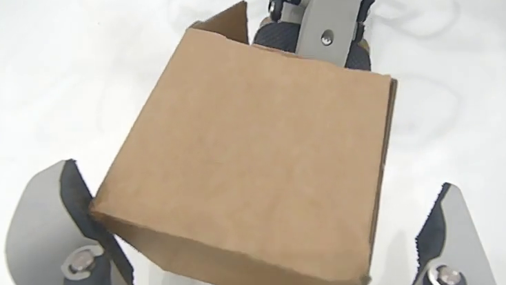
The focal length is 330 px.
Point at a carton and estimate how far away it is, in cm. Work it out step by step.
Pixel: (257, 174)
Edge pixels: (126, 139), (378, 201)
Size in the image = √((378 - 126)² + (201 - 139)²) = 260 px
Real size ≈ 8.3 cm
Depth = focal length × real size / size in the image = 330 × 8.3 / 260 = 10.5 cm
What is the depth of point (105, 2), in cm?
26.4
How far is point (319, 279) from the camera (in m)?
0.09
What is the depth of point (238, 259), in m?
0.10
